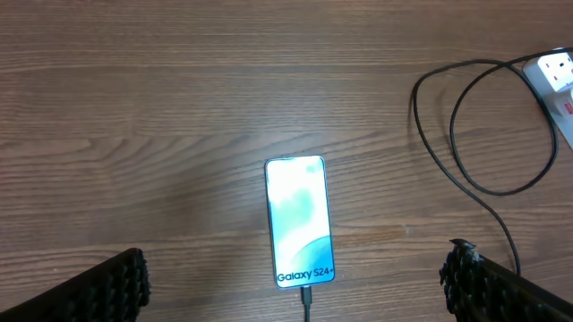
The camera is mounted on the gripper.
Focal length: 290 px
Question: Tell me the sideways offset of the phone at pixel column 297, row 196 relative to the end effector. [centimeters]
Answer: 1.3cm right.

Question: What's the remaining forward stroke to the phone in centimeters?
Answer: 23.8cm.

